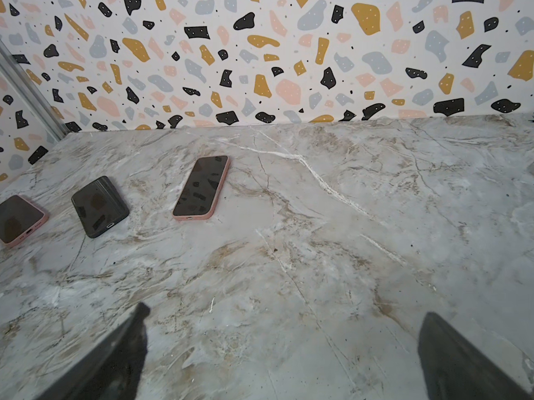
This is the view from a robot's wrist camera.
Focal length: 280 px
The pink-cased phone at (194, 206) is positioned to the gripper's left.
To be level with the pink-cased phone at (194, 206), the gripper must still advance 0.346 meters.
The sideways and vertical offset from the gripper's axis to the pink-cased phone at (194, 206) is 0.150 meters left and 0.187 meters down.
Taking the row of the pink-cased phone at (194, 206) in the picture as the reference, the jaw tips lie below it.
